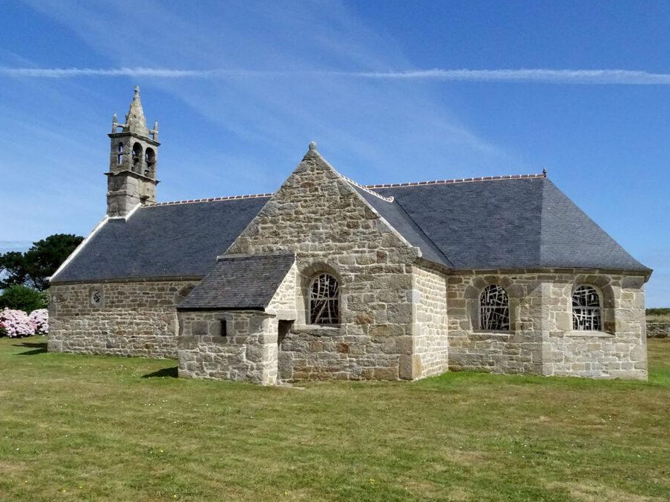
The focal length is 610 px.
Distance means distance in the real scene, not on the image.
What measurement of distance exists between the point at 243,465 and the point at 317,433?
2.32m

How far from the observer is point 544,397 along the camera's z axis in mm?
14141

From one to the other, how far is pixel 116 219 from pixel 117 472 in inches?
900

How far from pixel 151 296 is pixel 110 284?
2.06 meters

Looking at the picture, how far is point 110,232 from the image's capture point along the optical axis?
28.0m

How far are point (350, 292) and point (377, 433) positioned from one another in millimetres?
7248

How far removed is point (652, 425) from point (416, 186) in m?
13.7

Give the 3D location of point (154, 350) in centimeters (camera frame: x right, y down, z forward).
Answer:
(-686, 377, 2336)

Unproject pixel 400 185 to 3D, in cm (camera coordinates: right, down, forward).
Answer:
(253, -254, 2356)

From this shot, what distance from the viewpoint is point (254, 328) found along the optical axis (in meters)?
16.0

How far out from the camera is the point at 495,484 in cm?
759

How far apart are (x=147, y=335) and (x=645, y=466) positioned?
19.0 meters

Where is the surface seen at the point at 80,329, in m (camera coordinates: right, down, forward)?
(-10.26, 3.16, 24.87)

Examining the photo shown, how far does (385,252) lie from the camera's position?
56.0 feet

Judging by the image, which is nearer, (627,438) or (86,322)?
(627,438)

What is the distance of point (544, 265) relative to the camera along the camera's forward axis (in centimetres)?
1798

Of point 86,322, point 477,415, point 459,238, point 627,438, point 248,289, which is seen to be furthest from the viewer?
point 86,322

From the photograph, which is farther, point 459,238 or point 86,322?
point 86,322

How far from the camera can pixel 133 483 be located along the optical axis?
7.33 meters

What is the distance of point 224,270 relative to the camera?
61.0ft

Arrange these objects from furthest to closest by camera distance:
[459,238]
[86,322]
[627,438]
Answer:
[86,322], [459,238], [627,438]

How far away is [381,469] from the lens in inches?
321
